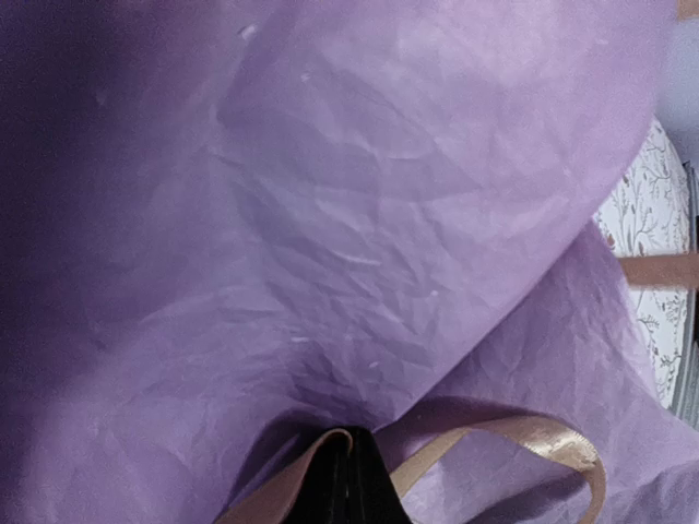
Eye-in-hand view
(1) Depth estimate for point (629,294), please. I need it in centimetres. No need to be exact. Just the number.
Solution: 19
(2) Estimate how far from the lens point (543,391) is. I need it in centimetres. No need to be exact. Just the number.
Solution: 15
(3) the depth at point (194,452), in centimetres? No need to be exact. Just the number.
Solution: 8
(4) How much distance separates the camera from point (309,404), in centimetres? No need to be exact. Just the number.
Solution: 9
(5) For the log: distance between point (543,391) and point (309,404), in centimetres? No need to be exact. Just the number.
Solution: 12
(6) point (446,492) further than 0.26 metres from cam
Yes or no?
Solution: No
